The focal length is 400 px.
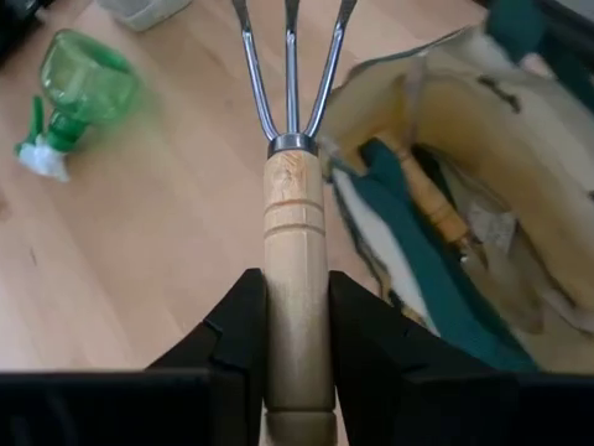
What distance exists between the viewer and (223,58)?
0.407 metres

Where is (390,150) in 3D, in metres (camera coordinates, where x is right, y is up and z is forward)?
(0.045, 0.035, 0.202)

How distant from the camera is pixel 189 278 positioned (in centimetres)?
35.8

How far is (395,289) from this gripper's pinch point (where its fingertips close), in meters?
0.110

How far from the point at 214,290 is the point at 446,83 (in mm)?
239

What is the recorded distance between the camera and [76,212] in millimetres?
406

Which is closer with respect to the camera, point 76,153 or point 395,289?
point 395,289

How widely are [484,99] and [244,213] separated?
0.208 metres

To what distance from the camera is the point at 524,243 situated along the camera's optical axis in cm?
29.4

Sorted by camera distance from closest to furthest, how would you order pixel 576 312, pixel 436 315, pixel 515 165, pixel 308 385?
pixel 308 385, pixel 436 315, pixel 515 165, pixel 576 312

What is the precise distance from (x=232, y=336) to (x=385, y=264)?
0.497 feet

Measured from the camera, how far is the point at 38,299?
1.285 feet

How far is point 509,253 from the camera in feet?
0.966

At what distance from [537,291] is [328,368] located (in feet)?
0.838

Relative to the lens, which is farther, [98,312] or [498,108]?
[98,312]

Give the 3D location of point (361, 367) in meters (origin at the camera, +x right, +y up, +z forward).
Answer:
(0.012, -0.027, 0.077)

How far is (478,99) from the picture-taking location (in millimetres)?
236

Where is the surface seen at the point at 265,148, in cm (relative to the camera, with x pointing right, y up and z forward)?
(-3.0, 6.9, 37.1)

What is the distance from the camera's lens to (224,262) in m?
0.355

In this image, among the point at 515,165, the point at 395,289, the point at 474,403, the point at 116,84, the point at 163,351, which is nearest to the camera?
the point at 474,403

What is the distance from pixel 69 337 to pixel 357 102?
343mm

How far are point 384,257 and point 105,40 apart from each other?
432mm

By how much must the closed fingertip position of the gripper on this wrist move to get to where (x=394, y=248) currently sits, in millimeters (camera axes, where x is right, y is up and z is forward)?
(47, 6, 95)

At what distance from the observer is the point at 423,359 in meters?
0.065

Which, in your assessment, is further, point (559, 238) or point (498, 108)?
point (559, 238)

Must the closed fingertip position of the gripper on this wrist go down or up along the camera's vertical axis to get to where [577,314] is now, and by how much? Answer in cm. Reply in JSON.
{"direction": "down", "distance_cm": 4.0}

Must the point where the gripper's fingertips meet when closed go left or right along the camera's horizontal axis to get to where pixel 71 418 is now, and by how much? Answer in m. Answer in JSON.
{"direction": "left", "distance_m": 0.020}
